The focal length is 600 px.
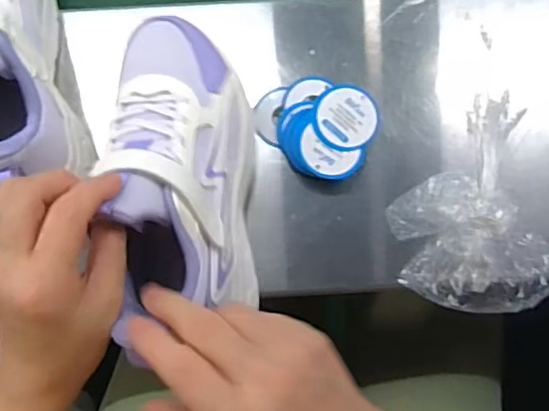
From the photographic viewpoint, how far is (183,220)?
33.7 centimetres

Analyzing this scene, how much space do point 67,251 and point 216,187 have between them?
0.12 metres

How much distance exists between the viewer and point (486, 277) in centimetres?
44.0

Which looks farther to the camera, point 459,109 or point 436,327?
point 436,327

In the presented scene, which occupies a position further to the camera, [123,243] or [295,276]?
[295,276]

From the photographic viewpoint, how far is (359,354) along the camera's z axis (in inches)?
24.66

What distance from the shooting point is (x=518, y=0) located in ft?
1.62

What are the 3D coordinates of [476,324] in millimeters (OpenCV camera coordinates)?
(200, 118, 608)

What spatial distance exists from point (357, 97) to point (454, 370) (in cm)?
32.3

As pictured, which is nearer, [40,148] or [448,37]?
[40,148]

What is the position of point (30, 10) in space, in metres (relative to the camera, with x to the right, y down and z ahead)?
(-0.172, -0.137, 0.410)

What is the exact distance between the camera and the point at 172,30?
0.41 meters

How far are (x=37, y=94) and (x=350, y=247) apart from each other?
0.810 ft

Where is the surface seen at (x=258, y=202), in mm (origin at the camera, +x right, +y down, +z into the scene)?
(-13, -2, 469)

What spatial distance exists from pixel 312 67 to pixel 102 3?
0.622 feet

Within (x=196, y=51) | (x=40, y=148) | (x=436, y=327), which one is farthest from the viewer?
(x=436, y=327)

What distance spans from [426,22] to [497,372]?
363mm

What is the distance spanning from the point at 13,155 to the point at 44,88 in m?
0.06

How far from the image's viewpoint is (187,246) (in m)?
0.34

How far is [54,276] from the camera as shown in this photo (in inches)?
10.75

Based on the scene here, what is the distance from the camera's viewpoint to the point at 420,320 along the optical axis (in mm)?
615

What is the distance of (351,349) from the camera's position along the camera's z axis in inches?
24.68

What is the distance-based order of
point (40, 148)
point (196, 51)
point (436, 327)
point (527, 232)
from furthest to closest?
point (436, 327) > point (527, 232) > point (196, 51) > point (40, 148)
